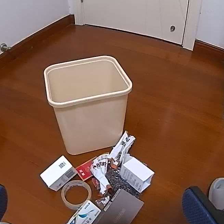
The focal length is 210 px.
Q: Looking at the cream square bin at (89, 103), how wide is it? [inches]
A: Roughly 8.1 in.
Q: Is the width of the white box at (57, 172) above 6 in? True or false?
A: False.
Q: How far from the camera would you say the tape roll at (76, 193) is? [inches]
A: Roughly 24.9 in.
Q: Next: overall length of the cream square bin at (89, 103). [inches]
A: Roughly 12.3 in.
